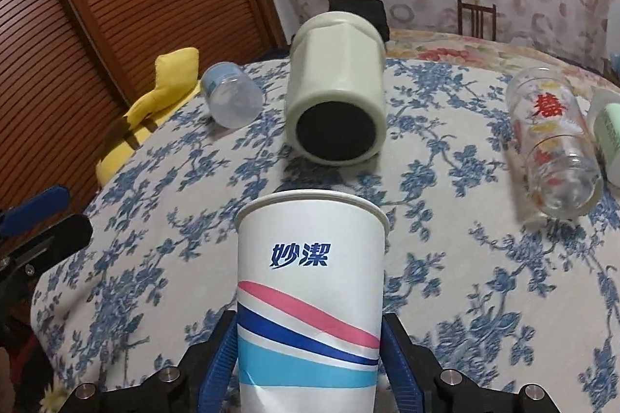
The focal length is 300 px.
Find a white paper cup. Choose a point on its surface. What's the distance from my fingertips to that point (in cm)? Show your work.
Where the fingertips would meet: at (310, 322), depth ~ 12.9 cm
White paper cup: at (309, 248), depth ~ 9.9 cm
Ahead = object depth - fingertip depth = 9.9 - 12.9 = -3.0 cm
Right of the fingertips ~ -0.1 cm
Down from the fingertips ~ -3.4 cm
Straight-line distance = sqrt(ahead**2 + right**2 + down**2) = sqrt((-3.0)**2 + (-0.1)**2 + (-3.4)**2) = 4.5 cm
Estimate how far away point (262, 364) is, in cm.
9.4
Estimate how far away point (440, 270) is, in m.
0.151
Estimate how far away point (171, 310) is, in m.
0.178
